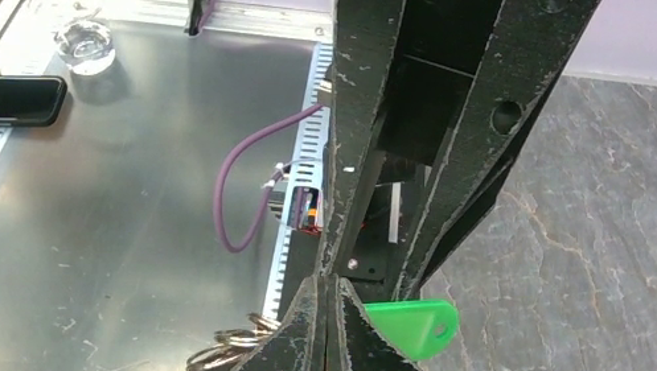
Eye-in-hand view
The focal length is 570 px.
[request] Which has the larger distance to the camera, the point at (565, 176) or the point at (352, 361)? Return JSON.
[reply] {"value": "point at (565, 176)"}
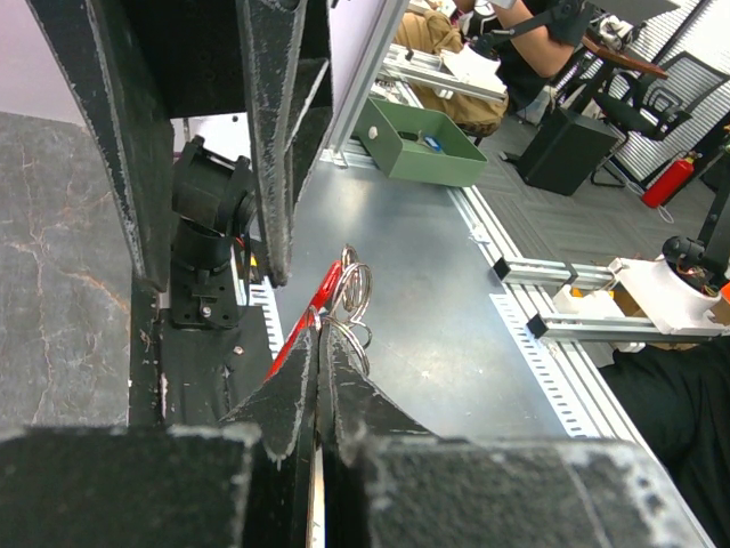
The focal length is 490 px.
[request] Which has the larger distance to the camera, the point at (391, 37) or the point at (173, 277)? Return JSON.
[reply] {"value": "point at (391, 37)"}
